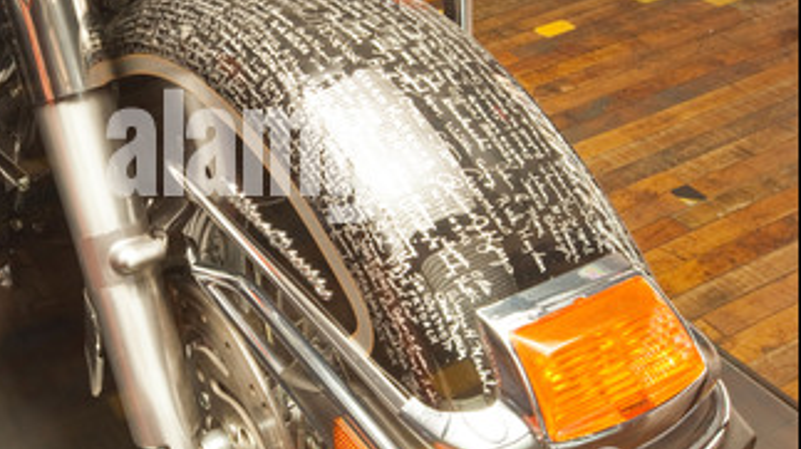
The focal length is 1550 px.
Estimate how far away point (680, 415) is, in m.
1.104
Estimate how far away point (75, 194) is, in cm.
127.6
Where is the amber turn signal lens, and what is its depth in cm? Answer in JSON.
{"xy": [606, 358], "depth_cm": 107.3}
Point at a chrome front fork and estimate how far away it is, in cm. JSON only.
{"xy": [95, 199], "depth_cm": 126.9}
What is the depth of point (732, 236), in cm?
180.4
